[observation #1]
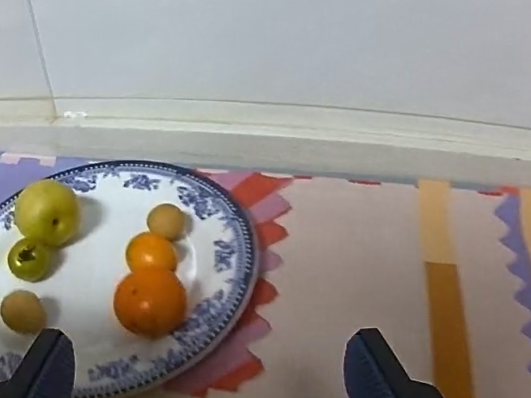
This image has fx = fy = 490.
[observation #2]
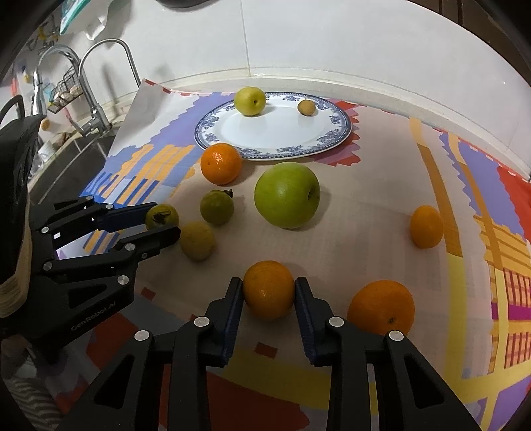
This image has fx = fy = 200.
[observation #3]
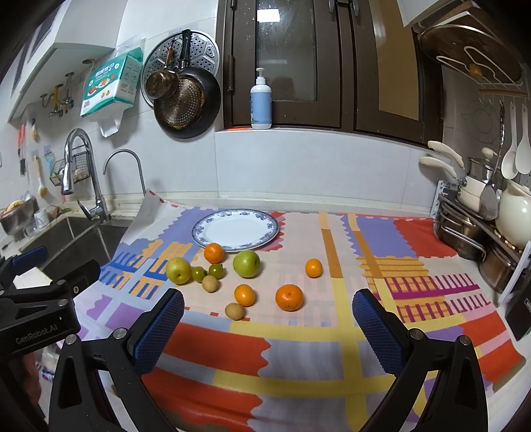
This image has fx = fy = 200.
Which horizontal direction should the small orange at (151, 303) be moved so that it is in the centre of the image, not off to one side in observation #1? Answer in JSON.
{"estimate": "right"}
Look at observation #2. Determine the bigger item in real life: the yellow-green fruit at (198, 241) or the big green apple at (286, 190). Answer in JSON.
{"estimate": "big green apple"}
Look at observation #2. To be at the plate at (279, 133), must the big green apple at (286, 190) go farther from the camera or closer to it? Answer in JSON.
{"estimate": "farther"}
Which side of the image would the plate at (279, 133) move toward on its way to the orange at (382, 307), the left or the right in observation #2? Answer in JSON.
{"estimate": "right"}
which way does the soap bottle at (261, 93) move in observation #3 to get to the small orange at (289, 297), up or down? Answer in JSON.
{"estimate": "down"}
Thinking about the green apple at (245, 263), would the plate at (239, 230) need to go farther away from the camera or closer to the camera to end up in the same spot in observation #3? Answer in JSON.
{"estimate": "closer"}
